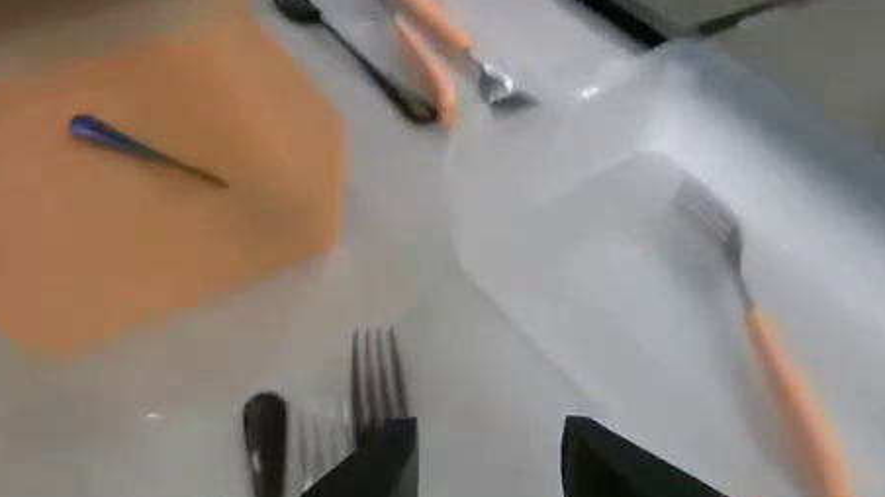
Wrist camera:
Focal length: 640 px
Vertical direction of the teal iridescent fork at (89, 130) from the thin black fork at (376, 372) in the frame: up
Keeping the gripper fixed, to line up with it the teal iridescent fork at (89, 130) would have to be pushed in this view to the right.
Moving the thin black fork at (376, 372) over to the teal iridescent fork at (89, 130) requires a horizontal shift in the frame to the left.
